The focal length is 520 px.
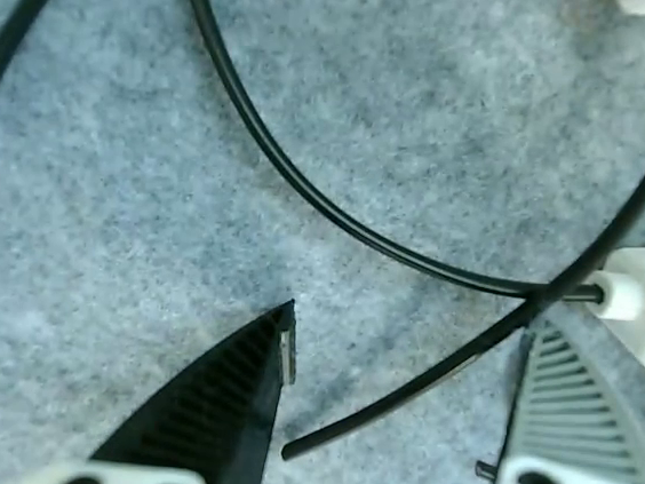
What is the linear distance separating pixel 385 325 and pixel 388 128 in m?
0.05

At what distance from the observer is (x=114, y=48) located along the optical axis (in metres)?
0.10

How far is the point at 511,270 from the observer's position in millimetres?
127

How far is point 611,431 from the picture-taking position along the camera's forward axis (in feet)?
0.27

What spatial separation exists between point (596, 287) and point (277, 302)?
0.237 feet

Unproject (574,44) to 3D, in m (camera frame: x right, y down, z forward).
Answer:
(0.054, -0.042, 0.112)

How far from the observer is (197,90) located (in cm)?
10.9

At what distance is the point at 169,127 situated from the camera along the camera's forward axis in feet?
0.36

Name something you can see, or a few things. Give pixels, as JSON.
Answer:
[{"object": "cut cable", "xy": [335, 431]}, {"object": "long black cable", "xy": [302, 191]}]

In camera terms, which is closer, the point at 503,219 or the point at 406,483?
the point at 503,219

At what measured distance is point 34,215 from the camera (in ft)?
0.37

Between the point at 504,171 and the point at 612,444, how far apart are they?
0.204 ft

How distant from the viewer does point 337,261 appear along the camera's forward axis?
12.3 cm

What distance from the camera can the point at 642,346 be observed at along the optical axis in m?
0.11

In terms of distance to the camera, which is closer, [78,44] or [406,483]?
[78,44]

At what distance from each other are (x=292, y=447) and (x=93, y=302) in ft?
0.20

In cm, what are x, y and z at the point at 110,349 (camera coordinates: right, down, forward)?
(-5.1, 2.6, 12.5)

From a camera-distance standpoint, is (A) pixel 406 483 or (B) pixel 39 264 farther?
(A) pixel 406 483
